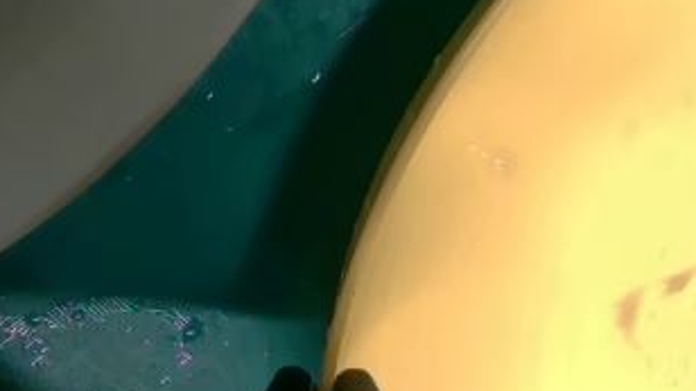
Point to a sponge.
This photo doesn't show any sponge.
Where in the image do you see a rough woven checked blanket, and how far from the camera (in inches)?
The camera can't see the rough woven checked blanket from here.
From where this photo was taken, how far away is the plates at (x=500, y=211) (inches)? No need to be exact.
4 inches
